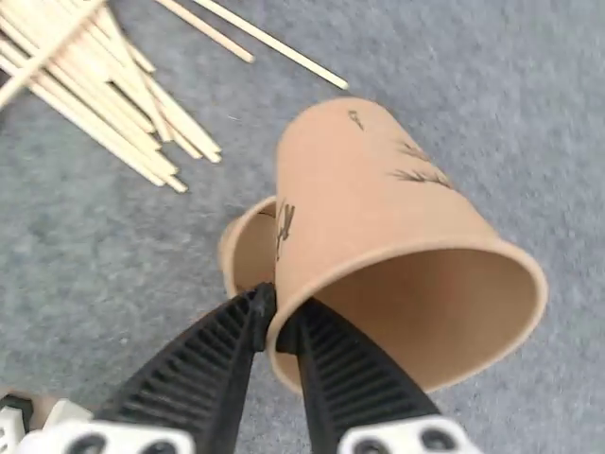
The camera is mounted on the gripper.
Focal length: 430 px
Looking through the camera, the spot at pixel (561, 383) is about 0.40 m away.
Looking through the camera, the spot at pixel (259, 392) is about 0.30 m away.
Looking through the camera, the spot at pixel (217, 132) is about 0.28 m away.
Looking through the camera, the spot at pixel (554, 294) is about 0.40 m away.
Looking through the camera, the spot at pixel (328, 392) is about 0.09 m away.
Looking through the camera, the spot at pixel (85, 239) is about 0.26 m away.
